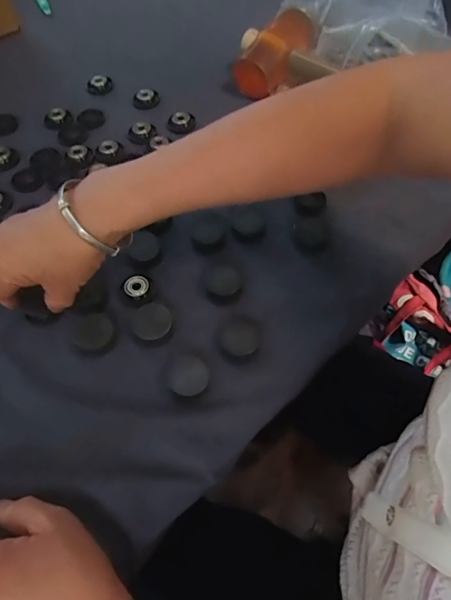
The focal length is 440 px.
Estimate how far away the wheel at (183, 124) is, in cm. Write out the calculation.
Edge pixels: (167, 122), (195, 122)
Actual span ≈ 3.3 cm
Span in pixels = 195 - 167 = 28 px
Depth = focal length · actual span / span in pixels = 440 · 3.3 / 28 = 51.9 cm
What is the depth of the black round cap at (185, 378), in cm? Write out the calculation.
Edge pixels: (188, 354), (188, 397)
Actual span ≈ 3.4 cm
Span in pixels = 397 - 354 = 43 px
Depth = focal length · actual span / span in pixels = 440 · 3.4 / 43 = 34.8 cm
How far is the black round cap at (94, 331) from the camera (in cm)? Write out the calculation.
Edge pixels: (74, 334), (114, 334)
Actual span ≈ 3.3 cm
Span in pixels = 114 - 74 = 40 px
Depth = focal length · actual span / span in pixels = 440 · 3.3 / 40 = 36.3 cm
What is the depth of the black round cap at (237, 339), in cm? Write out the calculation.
Edge pixels: (219, 338), (260, 338)
Actual span ≈ 3.4 cm
Span in pixels = 260 - 219 = 41 px
Depth = focal length · actual span / span in pixels = 440 · 3.4 / 41 = 36.5 cm
